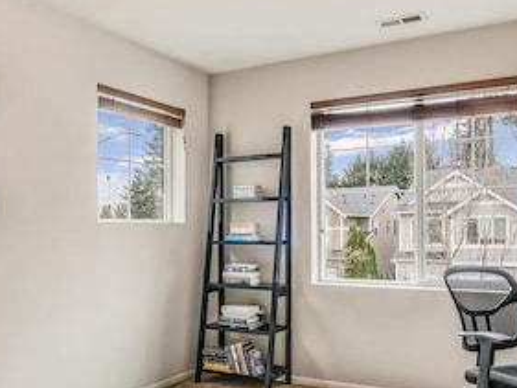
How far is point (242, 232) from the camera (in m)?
4.203
